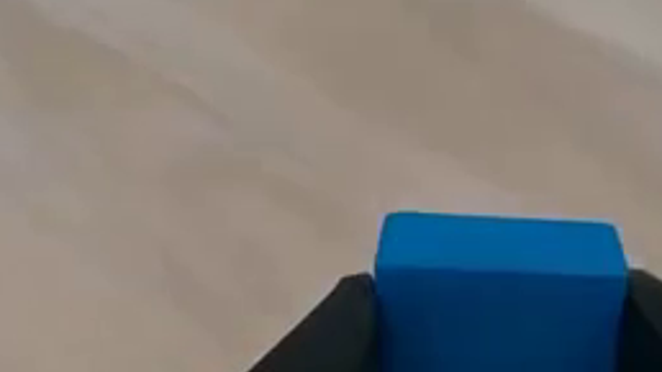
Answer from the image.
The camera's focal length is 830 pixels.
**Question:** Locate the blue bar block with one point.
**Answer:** (504, 339)

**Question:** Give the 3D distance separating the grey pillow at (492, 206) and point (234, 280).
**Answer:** I don't see the grey pillow anywhere in the frame.

